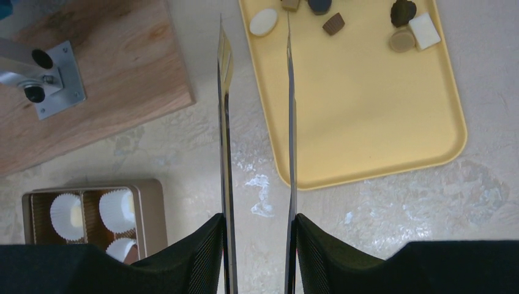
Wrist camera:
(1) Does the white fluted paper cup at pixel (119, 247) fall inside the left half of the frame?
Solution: yes
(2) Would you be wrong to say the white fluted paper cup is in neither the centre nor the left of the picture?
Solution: yes
